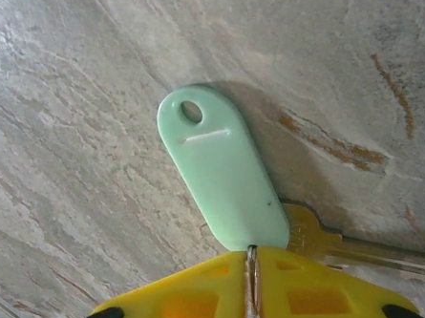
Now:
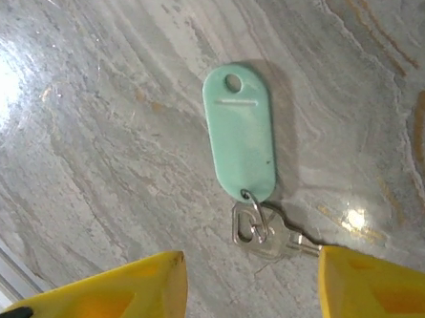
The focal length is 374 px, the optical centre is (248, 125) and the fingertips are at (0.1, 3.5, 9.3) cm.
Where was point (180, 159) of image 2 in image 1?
[73, 64]
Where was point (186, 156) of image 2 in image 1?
[82, 58]
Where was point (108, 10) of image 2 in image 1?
out of view
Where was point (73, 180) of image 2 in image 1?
out of view
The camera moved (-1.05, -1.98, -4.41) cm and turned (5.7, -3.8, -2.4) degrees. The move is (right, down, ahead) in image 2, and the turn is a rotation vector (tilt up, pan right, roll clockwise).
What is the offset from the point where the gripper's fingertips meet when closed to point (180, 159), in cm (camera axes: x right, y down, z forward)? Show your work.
Match in image 1: (73, 64)
Lens distortion: small
Without the rotation = (73, 64) rotated by (-5.7, 3.8, 2.4) degrees = (106, 96)
Disparity in x = 106 - 180 = -74 px
Pixels from centre = 106 - 248 = -142 px
Depth = (focal length * move right - pixels from centre * move ahead) / disparity = (374 * (-1.05) - (-142) * (-4.41)) / (-74) = (-392.7 - 626.22) / (-74) = -1018.92 / (-74) = 13.8 cm
Right of the camera = (x - centre x) * depth / focal length = (180 - 248) * 13.8 / 374 = -2.5 cm
Down from the camera = (y - centre y) * depth / focal length = (159 - 125) * 13.8 / 374 = 1.3 cm
Offset = (right, down, depth) - fingertips = (-2.5, 1.3, 13.8) - (0.1, 3.5, 9.3) = (-2.6, -2.2, 4.5) cm
Between the fingers? no
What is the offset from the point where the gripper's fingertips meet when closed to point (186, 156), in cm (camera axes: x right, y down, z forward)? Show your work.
Match in image 1: (82, 58)
Lens distortion: small
Without the rotation = (82, 58) rotated by (-5.7, 3.8, 2.4) degrees = (115, 91)
Disparity in x = 115 - 186 = -71 px
Pixels from centre = 115 - 248 = -133 px
Depth = (focal length * move right - pixels from centre * move ahead) / disparity = (374 * (-1.05) - (-133) * (-4.41)) / (-71) = (-392.7 - 586.53) / (-71) = -979.23 / (-71) = 13.8 cm
Right of the camera = (x - centre x) * depth / focal length = (186 - 248) * 13.8 / 374 = -2.3 cm
Down from the camera = (y - centre y) * depth / focal length = (156 - 125) * 13.8 / 374 = 1.1 cm
Offset = (right, down, depth) - fingertips = (-2.3, 1.1, 13.8) - (0.1, 3.5, 9.3) = (-2.4, -2.4, 4.5) cm
Between the fingers? no
